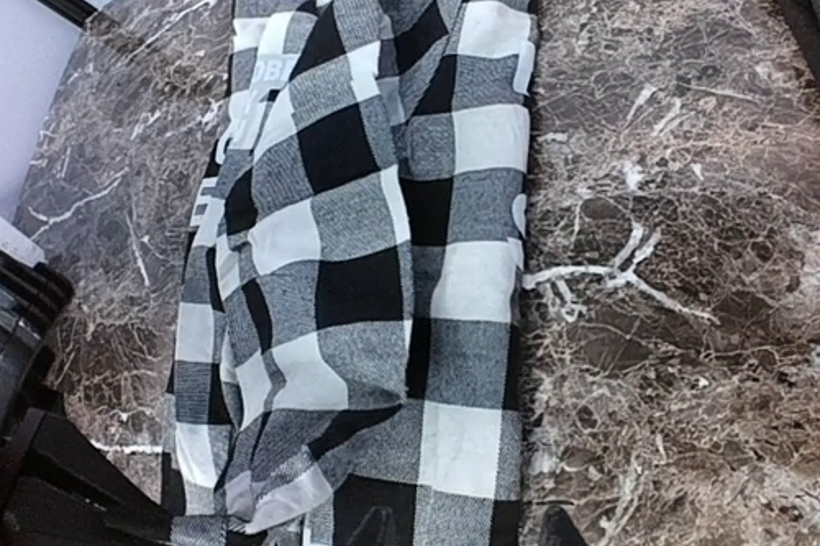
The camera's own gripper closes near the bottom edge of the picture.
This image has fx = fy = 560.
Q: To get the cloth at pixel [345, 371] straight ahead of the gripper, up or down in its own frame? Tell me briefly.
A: Go down.
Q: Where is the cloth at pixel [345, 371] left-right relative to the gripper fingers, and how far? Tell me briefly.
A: 52 millimeters to the left, approximately.
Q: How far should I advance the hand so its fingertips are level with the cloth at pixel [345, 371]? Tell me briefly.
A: Estimated 126 millimeters.
